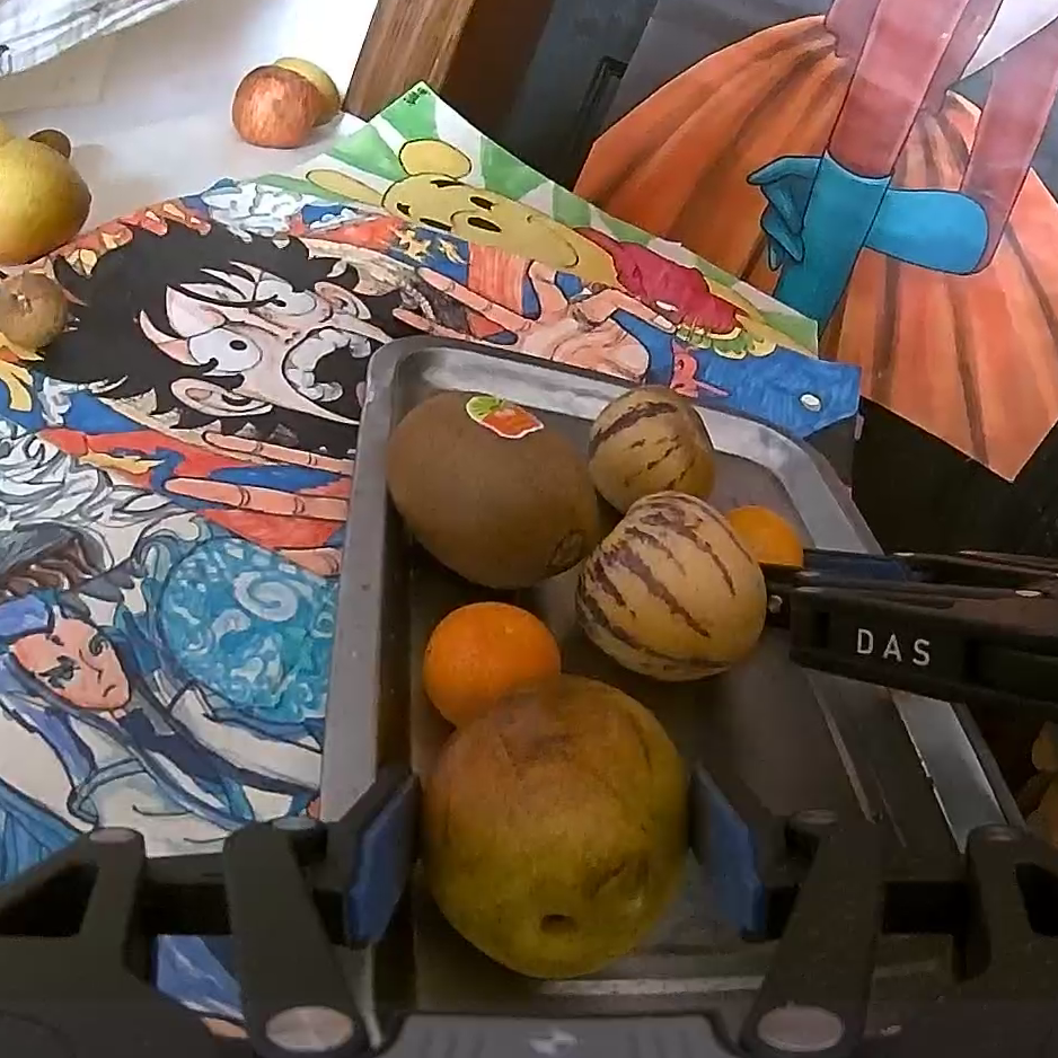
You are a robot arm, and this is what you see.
23 millimetres of clearance, enough for the round yellow fruit located at (670, 597)? Yes or no?
No
At what distance from the camera does the small brown fruit located at (31, 301) appear? Give it in mm. Reply in plain English.
Looks like 228 millimetres.
